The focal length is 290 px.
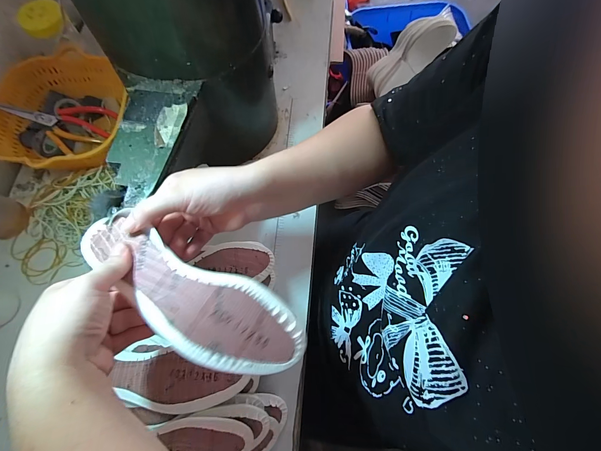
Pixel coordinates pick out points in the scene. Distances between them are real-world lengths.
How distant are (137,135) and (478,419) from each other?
15.24 inches

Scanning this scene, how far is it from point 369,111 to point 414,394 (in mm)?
302

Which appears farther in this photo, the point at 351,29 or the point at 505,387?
the point at 351,29

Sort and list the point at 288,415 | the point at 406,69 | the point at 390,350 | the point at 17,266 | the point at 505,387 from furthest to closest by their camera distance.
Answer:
the point at 406,69, the point at 17,266, the point at 288,415, the point at 390,350, the point at 505,387

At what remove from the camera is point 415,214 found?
24.0 cm

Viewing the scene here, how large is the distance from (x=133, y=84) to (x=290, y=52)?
1.217 feet

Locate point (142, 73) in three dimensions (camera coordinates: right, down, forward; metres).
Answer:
(-0.185, -0.177, 0.343)

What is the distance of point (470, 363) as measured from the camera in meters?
0.178

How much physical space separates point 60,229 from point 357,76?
945mm

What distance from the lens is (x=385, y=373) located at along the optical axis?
0.283m

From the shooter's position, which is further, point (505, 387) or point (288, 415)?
point (288, 415)

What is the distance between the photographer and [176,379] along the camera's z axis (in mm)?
325

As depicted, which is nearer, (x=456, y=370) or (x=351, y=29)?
(x=456, y=370)

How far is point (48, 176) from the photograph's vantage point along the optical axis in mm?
487

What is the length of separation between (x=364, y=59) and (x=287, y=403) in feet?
3.453

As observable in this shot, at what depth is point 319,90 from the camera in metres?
0.589

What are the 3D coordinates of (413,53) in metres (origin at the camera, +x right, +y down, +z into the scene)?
(0.315, -0.477, 0.823)

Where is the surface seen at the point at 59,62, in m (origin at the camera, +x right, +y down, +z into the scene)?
(-0.407, -0.275, 0.498)

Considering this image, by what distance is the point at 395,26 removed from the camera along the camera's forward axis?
1420 mm

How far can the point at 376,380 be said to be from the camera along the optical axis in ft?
0.944

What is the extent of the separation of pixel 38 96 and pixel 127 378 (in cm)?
50.9

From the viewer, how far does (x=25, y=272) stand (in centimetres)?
44.0

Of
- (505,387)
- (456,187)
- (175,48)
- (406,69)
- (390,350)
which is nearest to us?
(505,387)
